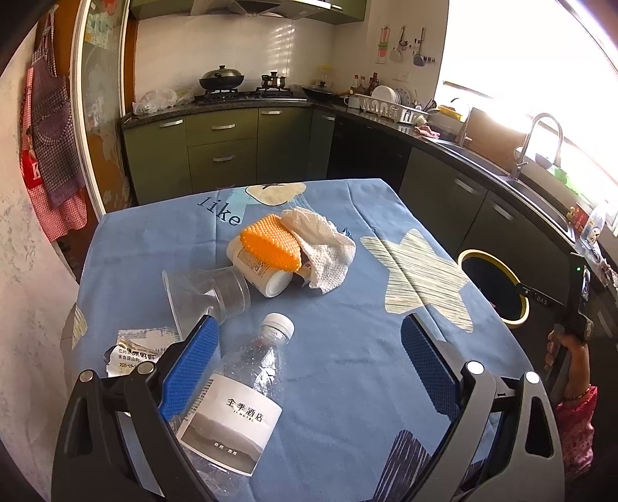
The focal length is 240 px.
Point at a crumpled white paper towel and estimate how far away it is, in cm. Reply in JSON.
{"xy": [325, 247], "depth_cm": 30.4}
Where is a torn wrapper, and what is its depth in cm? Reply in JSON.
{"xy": [131, 351], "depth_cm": 17.4}
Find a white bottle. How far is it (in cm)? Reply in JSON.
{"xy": [259, 267], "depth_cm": 25.9}
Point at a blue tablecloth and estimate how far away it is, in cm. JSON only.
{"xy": [348, 367], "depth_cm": 22.3}
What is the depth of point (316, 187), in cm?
46.6
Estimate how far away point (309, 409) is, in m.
0.19
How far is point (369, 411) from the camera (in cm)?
18.7
